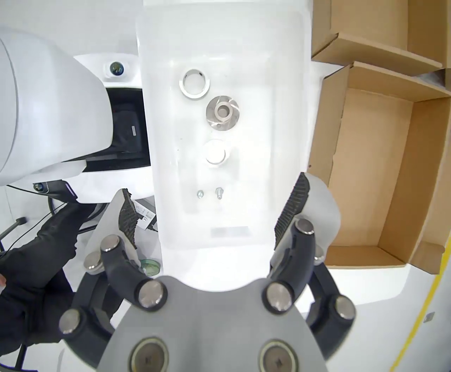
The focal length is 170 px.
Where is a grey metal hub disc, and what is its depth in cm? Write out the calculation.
Pixel: (223, 112)
Edges: (222, 95), (222, 130)
Size in the image = 130 − 95 = 35 px
Physical size ≈ 5.5 cm
Distance from the camera = focal length × physical size ÷ size in the image = 170 × 5.5 ÷ 35 = 26.7 cm
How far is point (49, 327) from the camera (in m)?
0.601
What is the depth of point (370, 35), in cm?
21.9
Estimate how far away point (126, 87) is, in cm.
60.4
